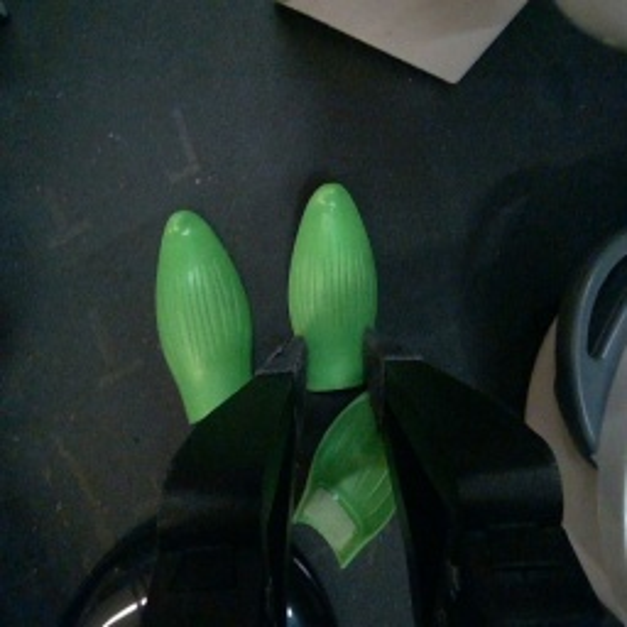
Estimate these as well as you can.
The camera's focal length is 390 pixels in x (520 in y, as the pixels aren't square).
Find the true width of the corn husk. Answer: The width across the corn husk works out to 0.030 meters.
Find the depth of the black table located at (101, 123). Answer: The black table has a depth from the camera of 0.138 meters.
